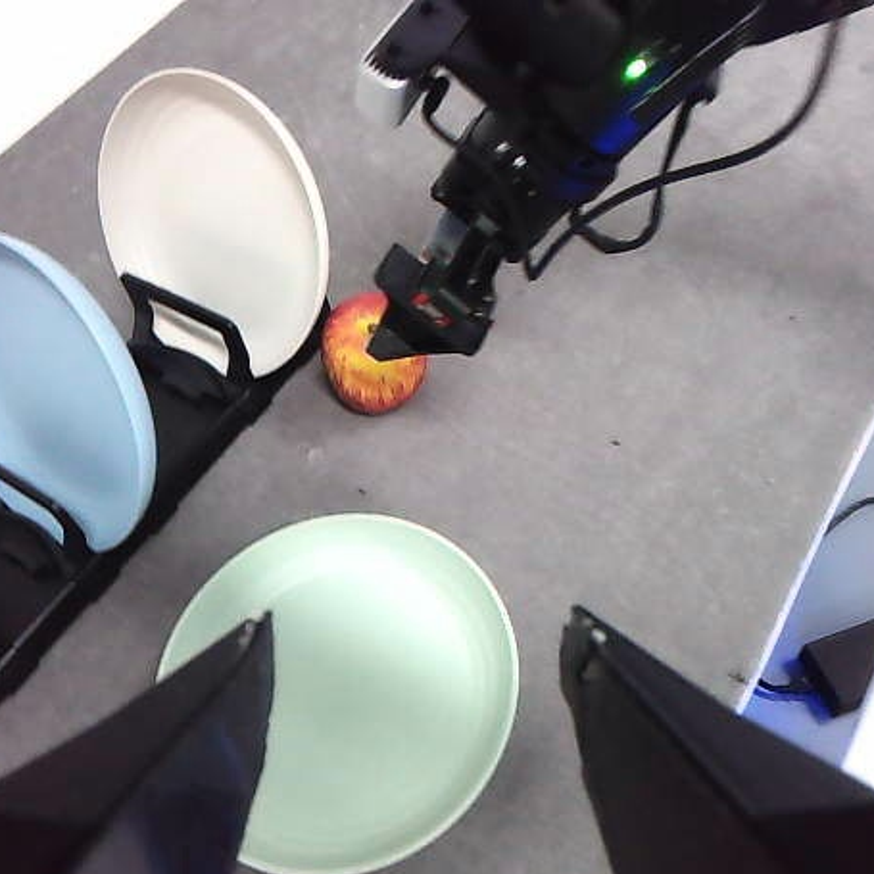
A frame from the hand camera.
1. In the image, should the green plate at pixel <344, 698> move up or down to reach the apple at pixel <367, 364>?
up
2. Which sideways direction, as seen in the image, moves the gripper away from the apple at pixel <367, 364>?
right
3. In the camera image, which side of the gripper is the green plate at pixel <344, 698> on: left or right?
left
